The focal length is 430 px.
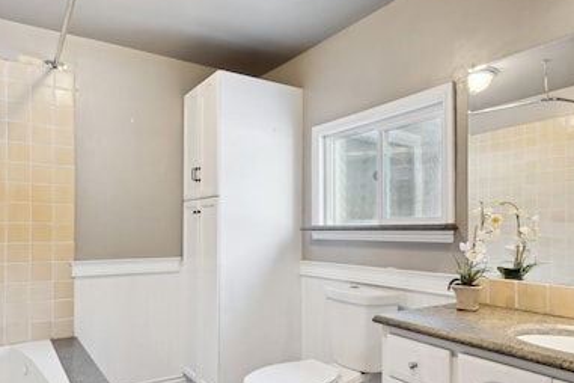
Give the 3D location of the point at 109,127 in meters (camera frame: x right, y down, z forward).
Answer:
(-1.19, -0.42, 2.97)

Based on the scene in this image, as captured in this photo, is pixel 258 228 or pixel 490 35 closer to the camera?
pixel 490 35

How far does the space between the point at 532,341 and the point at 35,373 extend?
2.17 metres

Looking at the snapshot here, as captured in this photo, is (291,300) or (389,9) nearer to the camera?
(389,9)

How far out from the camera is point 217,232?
267 centimetres

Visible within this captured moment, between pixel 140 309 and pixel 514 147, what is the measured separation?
2.49 meters

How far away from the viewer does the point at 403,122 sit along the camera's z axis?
7.76ft

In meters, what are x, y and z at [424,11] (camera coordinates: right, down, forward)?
(0.69, -0.89, 2.20)

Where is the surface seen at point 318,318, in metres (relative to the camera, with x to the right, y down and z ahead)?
(0.21, 0.83, 2.72)

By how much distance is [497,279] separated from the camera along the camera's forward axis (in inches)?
70.2

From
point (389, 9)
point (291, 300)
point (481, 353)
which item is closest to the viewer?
point (481, 353)

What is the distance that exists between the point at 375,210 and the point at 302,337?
102cm

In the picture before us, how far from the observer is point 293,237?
2.92m

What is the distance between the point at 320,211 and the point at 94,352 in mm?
1735

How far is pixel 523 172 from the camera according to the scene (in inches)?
70.2

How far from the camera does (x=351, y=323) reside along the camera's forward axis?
7.00 ft

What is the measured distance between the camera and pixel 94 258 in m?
2.83

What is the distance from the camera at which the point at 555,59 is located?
1675mm

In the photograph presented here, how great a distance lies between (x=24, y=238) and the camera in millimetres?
2615

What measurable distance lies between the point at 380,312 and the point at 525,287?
680mm

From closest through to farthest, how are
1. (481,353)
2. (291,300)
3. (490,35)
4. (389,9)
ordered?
(481,353)
(490,35)
(389,9)
(291,300)

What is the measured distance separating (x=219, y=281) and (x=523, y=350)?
5.98ft

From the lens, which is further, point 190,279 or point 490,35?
point 190,279
